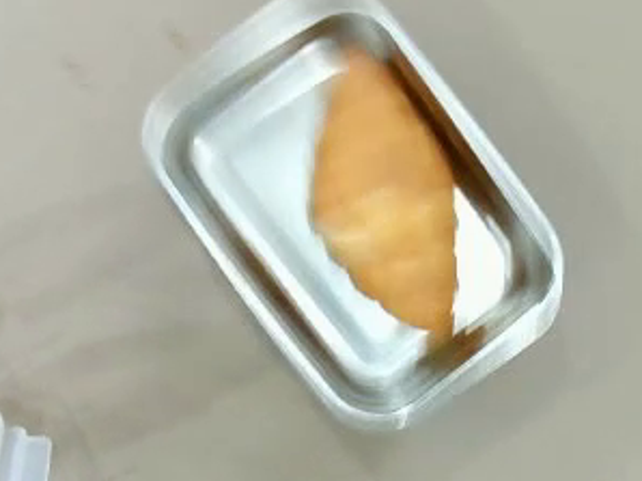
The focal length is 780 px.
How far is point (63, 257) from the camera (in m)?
0.397
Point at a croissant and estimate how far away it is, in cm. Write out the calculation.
Location: (384, 182)
Endpoints: (384, 65), (384, 307)
Size in the image = 307 - 65 = 242 px
Actual size ≈ 11.6 cm
Distance from the camera = focal length × actual size / size in the image = 780 × 11.6 / 242 = 37.4 cm
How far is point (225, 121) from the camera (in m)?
0.392
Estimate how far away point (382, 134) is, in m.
0.356
